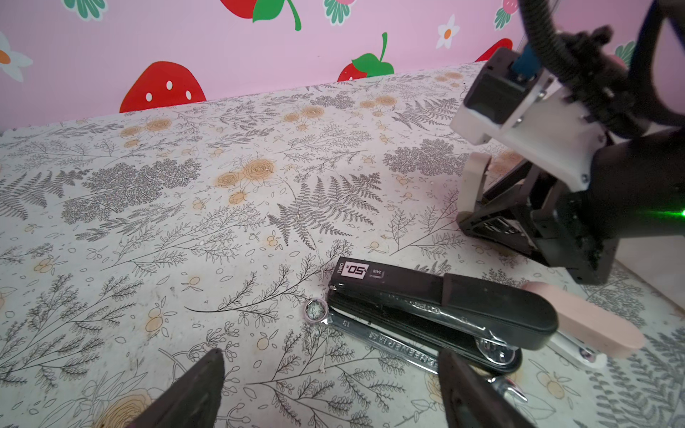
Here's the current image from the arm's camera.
Depth reading at the stapler @ (444, 303), in cm? Relative to the camera, the stapler @ (444, 303) sits at a depth of 15.7 cm.
What's the depth of point (336, 339) in this frame, in cm? From where the picture was taken, point (336, 339) is about 19.4 cm away.
What's the camera depth reading for the silver wrench @ (370, 335), in cm? From the viewpoint of this photo, the silver wrench @ (370, 335) is 19.0 cm away.
